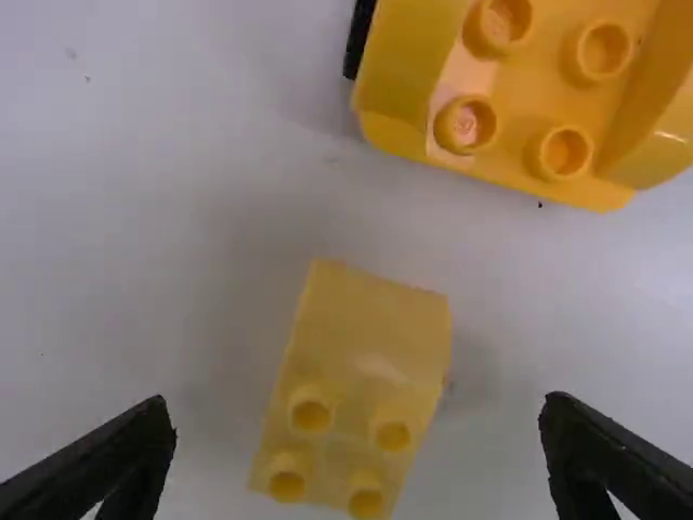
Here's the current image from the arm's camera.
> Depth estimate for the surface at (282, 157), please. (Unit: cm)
9.0
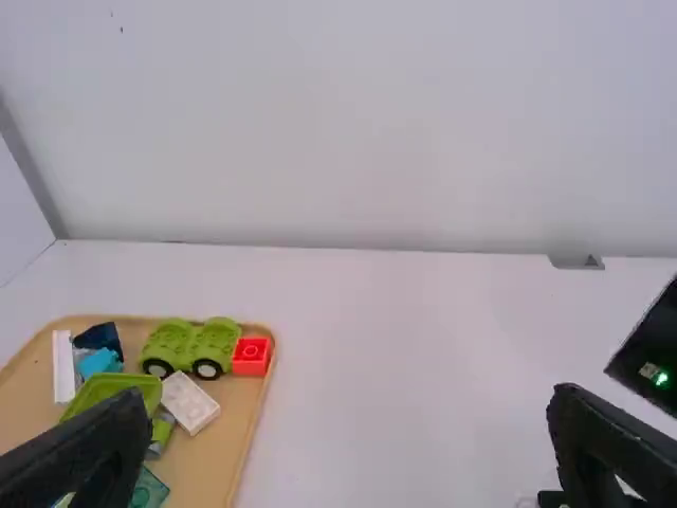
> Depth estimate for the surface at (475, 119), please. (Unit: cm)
49.6
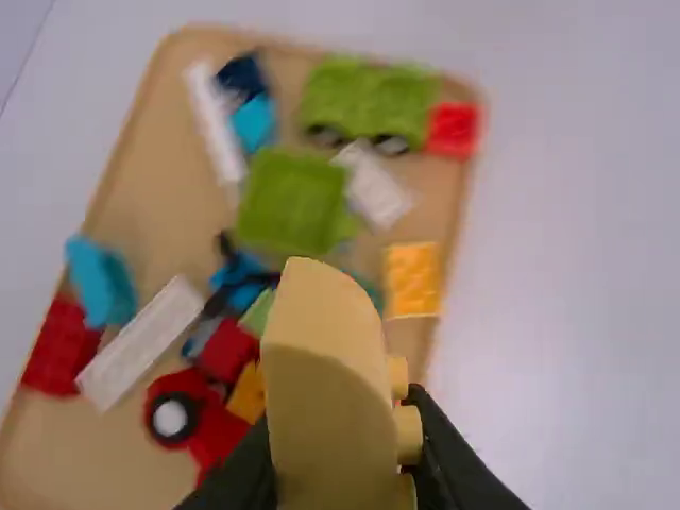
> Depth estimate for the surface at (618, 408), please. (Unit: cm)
26.8
